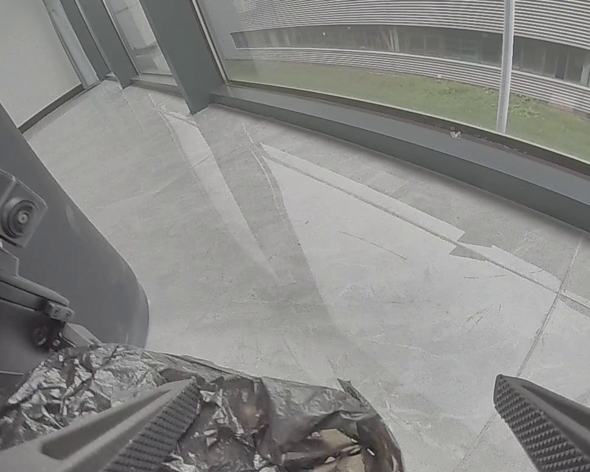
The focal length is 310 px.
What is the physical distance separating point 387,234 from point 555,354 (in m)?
0.27

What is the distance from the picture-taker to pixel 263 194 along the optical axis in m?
0.61

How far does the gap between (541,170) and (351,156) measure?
351 mm

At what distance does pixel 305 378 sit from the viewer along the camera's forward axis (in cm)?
35.5

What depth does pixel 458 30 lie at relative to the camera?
0.40 metres

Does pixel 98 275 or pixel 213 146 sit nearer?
pixel 98 275

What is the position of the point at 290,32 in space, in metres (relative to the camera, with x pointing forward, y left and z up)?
(0.695, 0.023, 0.502)

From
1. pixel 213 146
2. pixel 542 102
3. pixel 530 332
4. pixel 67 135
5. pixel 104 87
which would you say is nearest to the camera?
pixel 530 332

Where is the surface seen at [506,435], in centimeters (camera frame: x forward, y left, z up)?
(22.9, -19.6, -19.6)

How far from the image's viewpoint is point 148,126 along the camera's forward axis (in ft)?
3.81

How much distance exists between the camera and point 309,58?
0.72 metres

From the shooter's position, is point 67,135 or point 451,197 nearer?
point 451,197

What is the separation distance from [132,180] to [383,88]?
71.6 cm

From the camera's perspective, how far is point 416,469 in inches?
9.55

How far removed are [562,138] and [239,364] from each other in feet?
1.92

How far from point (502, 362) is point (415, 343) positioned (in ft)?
0.33

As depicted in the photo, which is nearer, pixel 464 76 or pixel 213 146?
pixel 464 76

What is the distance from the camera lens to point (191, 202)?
0.67 metres

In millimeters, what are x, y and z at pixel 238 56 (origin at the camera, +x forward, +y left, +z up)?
(926, 194, 573)

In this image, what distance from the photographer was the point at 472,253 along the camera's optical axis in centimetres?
37.6

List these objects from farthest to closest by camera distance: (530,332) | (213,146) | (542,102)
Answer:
(213,146) → (542,102) → (530,332)

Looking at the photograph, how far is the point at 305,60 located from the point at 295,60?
0.04 metres

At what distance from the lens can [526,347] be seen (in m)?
0.27
